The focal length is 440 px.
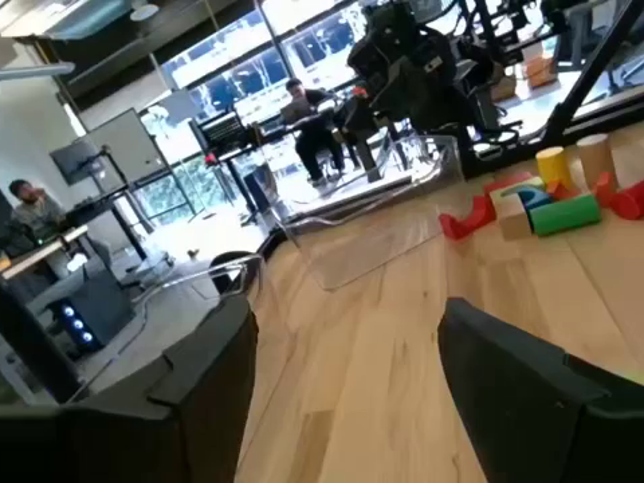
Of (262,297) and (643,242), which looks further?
(262,297)

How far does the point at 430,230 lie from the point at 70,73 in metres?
4.610

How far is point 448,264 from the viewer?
0.485 m

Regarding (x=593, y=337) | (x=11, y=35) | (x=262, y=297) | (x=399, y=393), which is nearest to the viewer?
(x=593, y=337)

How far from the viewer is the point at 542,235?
45.1 centimetres

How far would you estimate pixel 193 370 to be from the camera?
0.067 metres

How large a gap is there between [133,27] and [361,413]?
4.599 meters

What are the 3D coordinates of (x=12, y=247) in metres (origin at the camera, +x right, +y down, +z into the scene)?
(-2.154, 0.042, 2.918)

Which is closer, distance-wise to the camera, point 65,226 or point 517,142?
point 517,142

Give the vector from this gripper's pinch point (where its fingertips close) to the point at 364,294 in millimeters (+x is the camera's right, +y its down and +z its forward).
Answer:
(43, 42, 402)

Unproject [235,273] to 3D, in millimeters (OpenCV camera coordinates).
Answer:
(-154, 56, 764)

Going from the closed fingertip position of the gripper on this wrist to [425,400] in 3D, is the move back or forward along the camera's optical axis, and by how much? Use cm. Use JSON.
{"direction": "forward", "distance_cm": 21.9}

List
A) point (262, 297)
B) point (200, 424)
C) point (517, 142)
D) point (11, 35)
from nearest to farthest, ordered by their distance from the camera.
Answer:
point (200, 424), point (262, 297), point (517, 142), point (11, 35)

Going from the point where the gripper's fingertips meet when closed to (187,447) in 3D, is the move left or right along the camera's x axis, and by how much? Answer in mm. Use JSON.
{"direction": "left", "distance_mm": 25}

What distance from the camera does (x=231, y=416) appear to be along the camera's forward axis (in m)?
0.081

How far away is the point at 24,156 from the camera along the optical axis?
3389 millimetres

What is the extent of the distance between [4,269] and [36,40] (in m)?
2.532

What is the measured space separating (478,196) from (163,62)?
4.205 metres

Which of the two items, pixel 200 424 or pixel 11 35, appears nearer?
pixel 200 424

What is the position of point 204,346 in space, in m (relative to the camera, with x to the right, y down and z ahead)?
(-0.021, 0.019, 0.077)

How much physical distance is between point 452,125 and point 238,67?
12.114 ft

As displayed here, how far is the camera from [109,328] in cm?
316.8

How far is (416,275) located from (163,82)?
4244 mm

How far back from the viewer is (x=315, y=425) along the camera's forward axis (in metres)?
0.358

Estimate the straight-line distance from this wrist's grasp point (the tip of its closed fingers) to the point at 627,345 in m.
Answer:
0.272

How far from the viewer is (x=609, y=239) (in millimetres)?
395

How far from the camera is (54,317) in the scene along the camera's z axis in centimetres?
291.6
